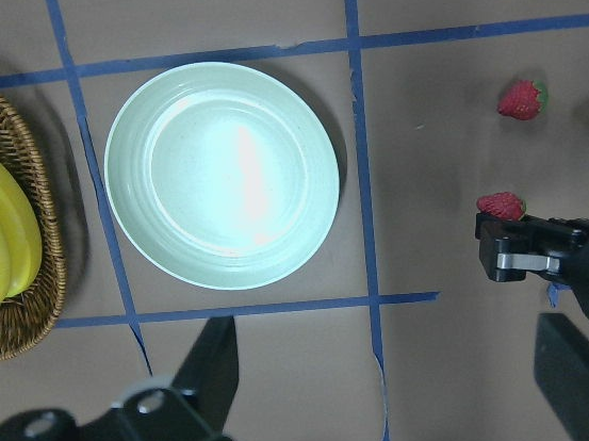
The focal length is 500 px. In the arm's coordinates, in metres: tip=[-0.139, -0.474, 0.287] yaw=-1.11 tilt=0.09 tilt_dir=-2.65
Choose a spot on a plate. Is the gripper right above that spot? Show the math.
Plate: pixel (221, 169)
Spot straight below the gripper: (368, 153)
Error right in the picture ≈ -0.129 m
Error up in the picture ≈ -0.011 m
Picture right, in the arm's axes = (cos(yaw), sin(yaw)) = (cos(-1.11), sin(-1.11)) = (0.445, -0.896)
Picture up, in the arm's axes = (-sin(yaw), cos(yaw)) = (0.896, 0.445)
Move = error right × picture right + error up × picture up = -0.129 × (0.445, -0.896) + (-0.011) × (0.896, 0.445) = (-0.067, 0.111) m
Goal = tip + move = (-0.139, -0.474) + (-0.067, 0.111) = (-0.206, -0.363) m
Length of the move = √((-0.067)² + 0.111²) = 0.130 m
Lined up (within 0.02 m)? 0.130 ≥ 0.02, so no
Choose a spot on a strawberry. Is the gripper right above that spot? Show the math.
Strawberry: pixel (526, 98)
Spot straight below the gripper: (368, 153)
Error right in the picture ≈ 0.123 m
Error up in the picture ≈ 0.047 m
Picture right, in the arm's axes = (cos(yaw), sin(yaw)) = (cos(-1.11), sin(-1.11)) = (0.445, -0.896)
Picture up, in the arm's axes = (-sin(yaw), cos(yaw)) = (0.896, 0.445)
Move = error right × picture right + error up × picture up = 0.123 × (0.445, -0.896) + 0.047 × (0.896, 0.445) = (0.097, -0.089) m
Goal = tip + move = (-0.139, -0.474) + (0.097, -0.089) = (-0.042, -0.563) m
Length of the move = √(0.097² + (-0.089)²) = 0.132 m
Lined up (within 0.02 m)? 0.132 ≥ 0.02, so no
